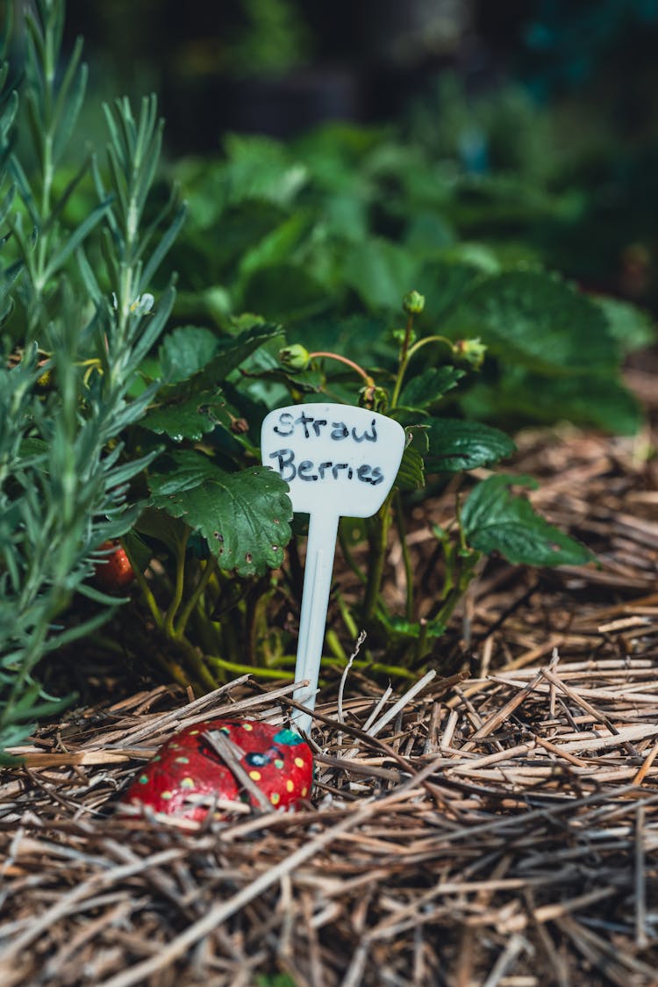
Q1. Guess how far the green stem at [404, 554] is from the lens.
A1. I'd say 61 cm.

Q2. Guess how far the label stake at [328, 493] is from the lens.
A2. I'd say 57 cm.

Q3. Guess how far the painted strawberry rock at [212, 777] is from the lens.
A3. I'd say 53 cm.

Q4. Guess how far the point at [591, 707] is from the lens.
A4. I'd say 60 cm.

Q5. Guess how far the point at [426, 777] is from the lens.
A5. I'd say 55 cm.

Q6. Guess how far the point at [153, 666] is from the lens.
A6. I'd say 63 cm.

